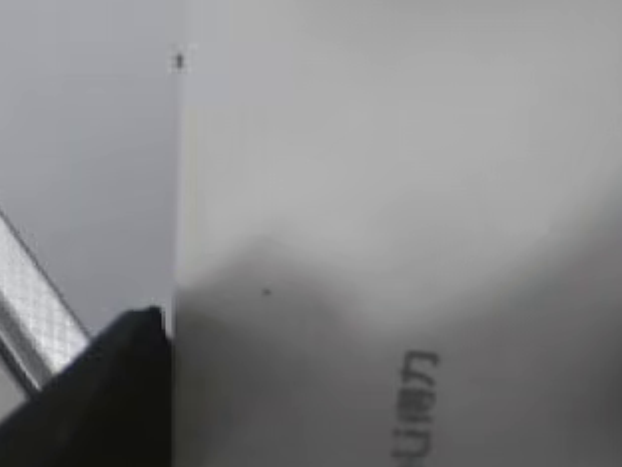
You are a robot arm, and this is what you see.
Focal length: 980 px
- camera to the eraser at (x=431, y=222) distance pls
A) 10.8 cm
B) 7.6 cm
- A
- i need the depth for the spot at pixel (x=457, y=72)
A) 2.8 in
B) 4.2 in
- B
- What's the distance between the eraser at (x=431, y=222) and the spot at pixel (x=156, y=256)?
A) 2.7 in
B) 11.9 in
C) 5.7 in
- C
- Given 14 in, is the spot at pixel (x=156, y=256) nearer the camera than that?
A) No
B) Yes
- B
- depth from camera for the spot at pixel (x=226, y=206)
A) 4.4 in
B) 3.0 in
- A
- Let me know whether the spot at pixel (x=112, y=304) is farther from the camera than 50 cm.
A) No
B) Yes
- A
